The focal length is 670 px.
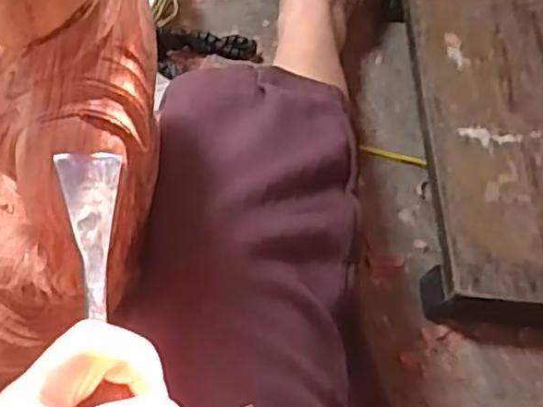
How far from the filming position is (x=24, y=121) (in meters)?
0.224

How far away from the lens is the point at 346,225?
1.126 feet

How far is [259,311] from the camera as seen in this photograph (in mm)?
287

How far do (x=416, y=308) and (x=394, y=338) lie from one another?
31 millimetres

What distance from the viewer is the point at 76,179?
0.708 feet

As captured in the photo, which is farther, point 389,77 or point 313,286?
point 389,77

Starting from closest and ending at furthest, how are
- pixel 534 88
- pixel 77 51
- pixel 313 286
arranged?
pixel 77 51 → pixel 313 286 → pixel 534 88

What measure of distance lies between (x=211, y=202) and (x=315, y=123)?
4.23 inches

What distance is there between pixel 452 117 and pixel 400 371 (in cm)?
20.6

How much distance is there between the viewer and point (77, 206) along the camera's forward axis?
213 millimetres

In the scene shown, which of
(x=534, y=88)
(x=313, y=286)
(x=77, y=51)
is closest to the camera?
(x=77, y=51)

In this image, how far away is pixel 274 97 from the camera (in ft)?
1.296

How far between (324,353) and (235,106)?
152mm

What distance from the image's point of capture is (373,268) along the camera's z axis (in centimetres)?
57.5

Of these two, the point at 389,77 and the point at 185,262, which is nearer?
the point at 185,262

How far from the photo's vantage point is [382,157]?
0.604 metres

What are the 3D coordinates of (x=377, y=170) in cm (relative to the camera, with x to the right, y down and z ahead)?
(8.7, -3.0, 61.7)

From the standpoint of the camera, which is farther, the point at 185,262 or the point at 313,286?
the point at 313,286

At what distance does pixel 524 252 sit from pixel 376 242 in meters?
0.104

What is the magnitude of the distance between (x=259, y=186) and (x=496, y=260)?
274 mm

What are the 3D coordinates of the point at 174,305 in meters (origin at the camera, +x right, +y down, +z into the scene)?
(-0.042, 0.044, 0.285)

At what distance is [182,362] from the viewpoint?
27.1 cm

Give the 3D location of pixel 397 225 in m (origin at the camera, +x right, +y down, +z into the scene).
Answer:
(0.099, 0.017, 0.598)
